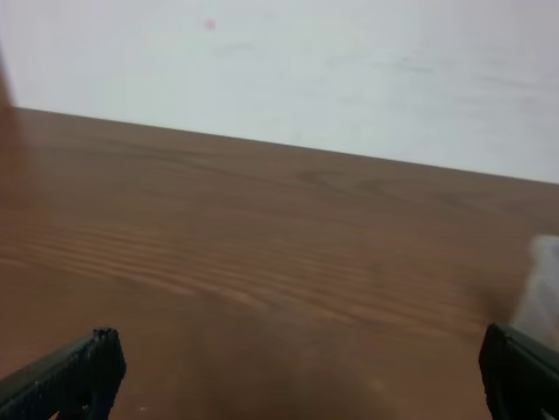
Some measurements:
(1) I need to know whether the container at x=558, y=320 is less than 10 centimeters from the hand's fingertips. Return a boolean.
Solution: false
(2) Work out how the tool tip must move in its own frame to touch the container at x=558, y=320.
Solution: right: 16.3 centimeters / down: 8.9 centimeters / forward: 10.6 centimeters
